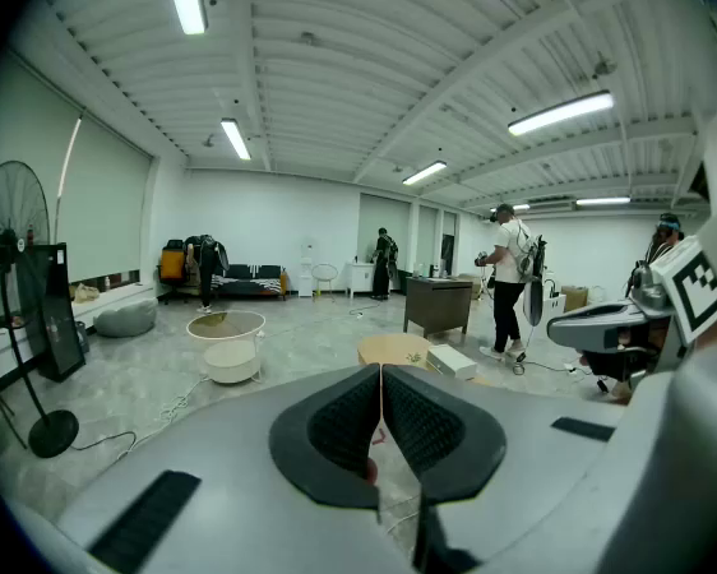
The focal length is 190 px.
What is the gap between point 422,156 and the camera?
112.64 inches

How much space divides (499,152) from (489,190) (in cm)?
177.6

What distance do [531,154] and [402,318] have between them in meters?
3.35

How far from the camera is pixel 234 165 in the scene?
10.583ft

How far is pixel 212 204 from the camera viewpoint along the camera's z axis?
334.7 centimetres

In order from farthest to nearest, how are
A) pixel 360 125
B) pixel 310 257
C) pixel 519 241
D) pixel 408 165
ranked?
pixel 310 257 → pixel 408 165 → pixel 360 125 → pixel 519 241

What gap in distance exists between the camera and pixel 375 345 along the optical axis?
1.21 m

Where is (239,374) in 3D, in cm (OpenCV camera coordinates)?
(-89.3, 65.7, 128.1)

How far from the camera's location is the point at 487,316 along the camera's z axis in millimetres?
3127

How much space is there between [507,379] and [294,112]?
12.830 ft

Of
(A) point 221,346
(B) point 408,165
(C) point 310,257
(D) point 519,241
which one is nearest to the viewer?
(A) point 221,346

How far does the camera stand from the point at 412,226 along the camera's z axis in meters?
4.87

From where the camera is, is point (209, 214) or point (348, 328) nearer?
point (348, 328)

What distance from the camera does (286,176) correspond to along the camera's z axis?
373.6 centimetres

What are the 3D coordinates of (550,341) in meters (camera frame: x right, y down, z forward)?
(2.670, 0.836, 1.924)

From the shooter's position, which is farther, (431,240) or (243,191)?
(431,240)

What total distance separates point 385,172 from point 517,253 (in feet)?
10.76

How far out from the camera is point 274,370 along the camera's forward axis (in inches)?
61.14

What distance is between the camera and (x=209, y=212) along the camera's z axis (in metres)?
3.36

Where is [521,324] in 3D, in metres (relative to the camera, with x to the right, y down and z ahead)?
(2.245, 0.573, 2.137)

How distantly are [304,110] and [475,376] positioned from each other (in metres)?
3.24

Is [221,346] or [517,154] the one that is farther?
[517,154]

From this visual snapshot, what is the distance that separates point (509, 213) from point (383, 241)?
2706 millimetres
